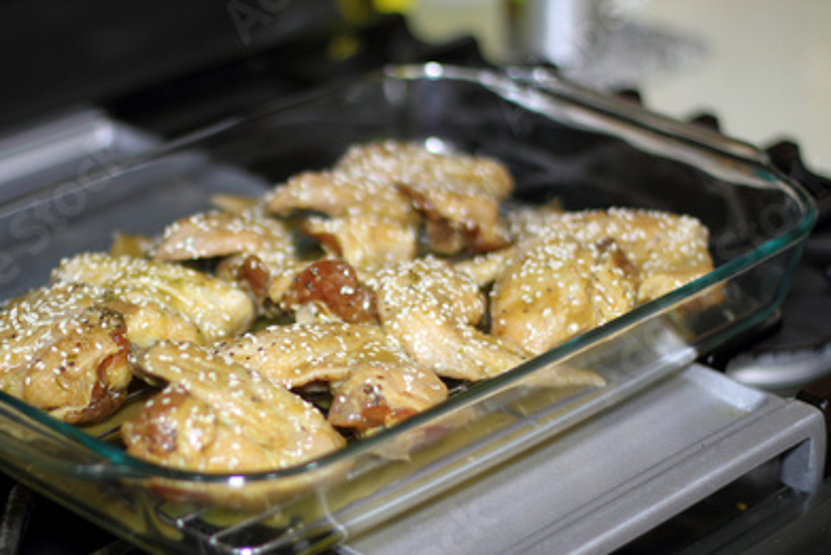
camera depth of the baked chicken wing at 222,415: 68.3 cm
